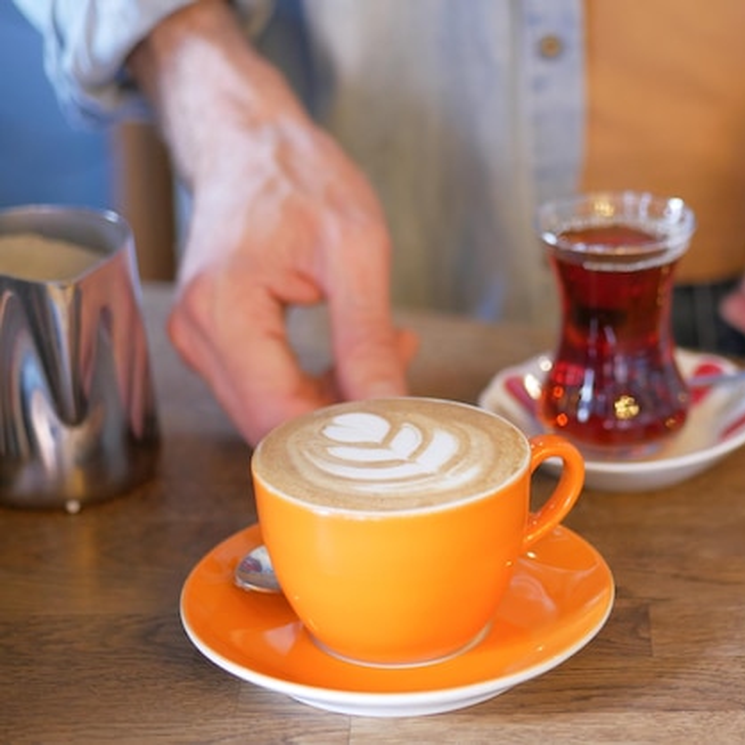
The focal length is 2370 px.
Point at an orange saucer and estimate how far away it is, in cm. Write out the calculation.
Location: (359, 690)
Endpoints: (195, 644), (601, 626)
Span in the image = √((601 - 195)² + (644 - 626)²) = 406 px
Real span ≈ 13.4 cm
Depth = focal length × real span / span in the image = 2370 × 13.4 / 406 = 78.2 cm
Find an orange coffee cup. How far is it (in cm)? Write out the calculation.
Location: (401, 523)
Endpoints: (270, 551), (583, 480)
Span in the image = √((583 - 270)² + (551 - 480)²) = 321 px
Real span ≈ 10.3 cm
Depth = focal length × real span / span in the image = 2370 × 10.3 / 321 = 76.0 cm
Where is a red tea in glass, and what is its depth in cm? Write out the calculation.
Location: (615, 321)
Endpoints: (615, 457), (617, 193)
Span in the image = √((617 - 615)² + (457 - 193)²) = 264 px
Real span ≈ 10.4 cm
Depth = focal length × real span / span in the image = 2370 × 10.4 / 264 = 93.4 cm
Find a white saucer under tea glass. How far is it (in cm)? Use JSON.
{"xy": [671, 460], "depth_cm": 90.0}
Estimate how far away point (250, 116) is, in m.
1.02
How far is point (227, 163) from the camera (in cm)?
100.2
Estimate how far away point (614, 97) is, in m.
1.15
